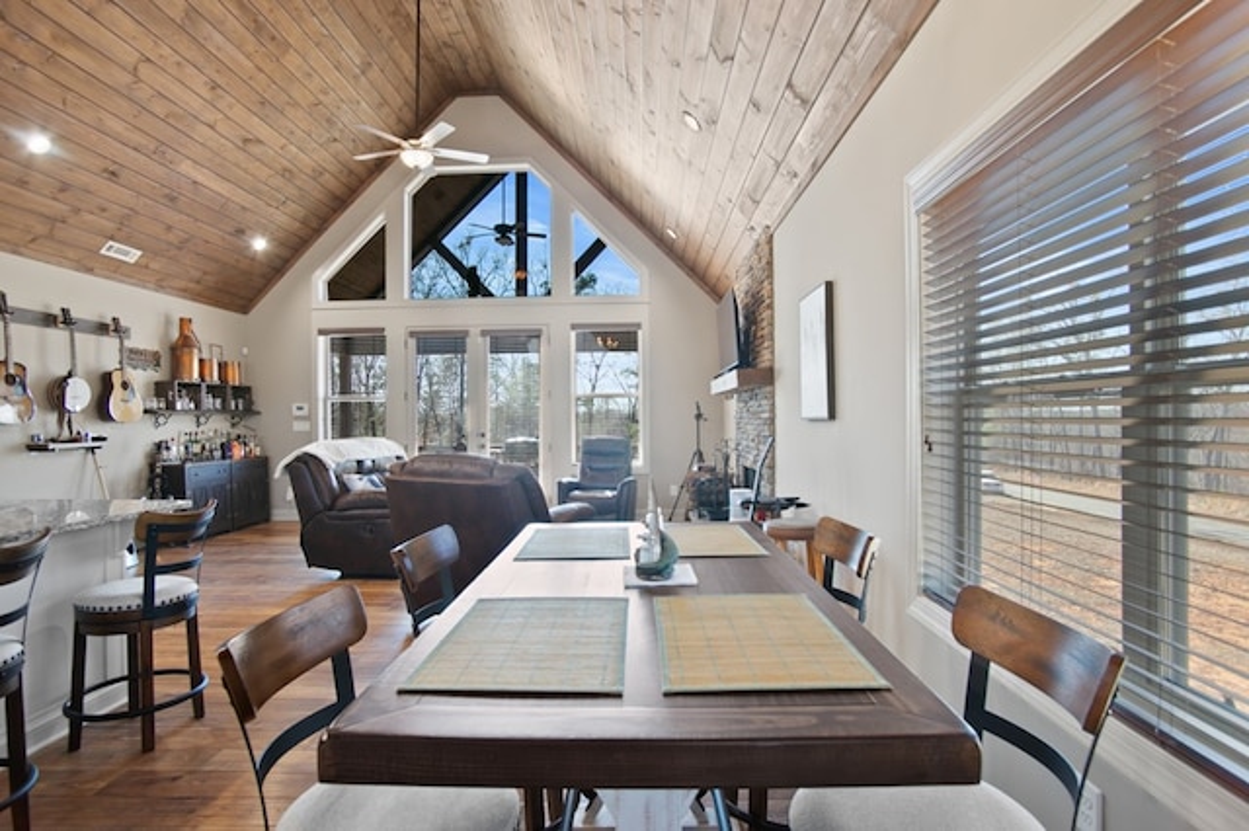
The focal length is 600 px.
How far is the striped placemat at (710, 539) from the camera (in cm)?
200.6
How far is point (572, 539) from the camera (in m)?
1.965
